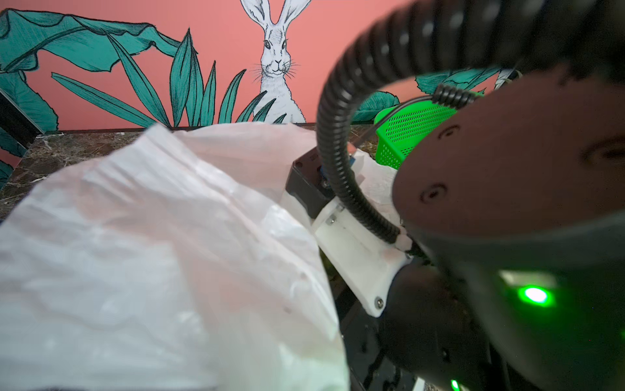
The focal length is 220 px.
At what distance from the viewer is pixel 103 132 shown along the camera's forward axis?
1.575ft

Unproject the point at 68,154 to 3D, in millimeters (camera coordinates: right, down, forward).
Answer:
(-476, -66, 436)

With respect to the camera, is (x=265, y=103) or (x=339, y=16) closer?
(x=339, y=16)

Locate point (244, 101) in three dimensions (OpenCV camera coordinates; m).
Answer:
(-0.151, -0.201, 0.533)

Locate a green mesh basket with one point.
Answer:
(406,135)

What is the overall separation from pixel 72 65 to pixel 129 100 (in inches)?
3.66

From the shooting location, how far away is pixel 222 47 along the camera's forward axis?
0.44 m

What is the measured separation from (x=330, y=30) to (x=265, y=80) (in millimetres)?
172

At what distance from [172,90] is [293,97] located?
26.9 cm

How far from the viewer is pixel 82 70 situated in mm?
415

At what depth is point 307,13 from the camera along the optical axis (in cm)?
42.7

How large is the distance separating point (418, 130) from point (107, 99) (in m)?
0.72

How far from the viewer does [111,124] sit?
0.50 meters

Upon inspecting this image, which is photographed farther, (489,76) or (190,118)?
(489,76)

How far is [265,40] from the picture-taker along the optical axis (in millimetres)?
446

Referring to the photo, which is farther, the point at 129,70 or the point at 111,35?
the point at 129,70

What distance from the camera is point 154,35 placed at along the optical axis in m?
0.40

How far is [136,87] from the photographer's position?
0.46 meters
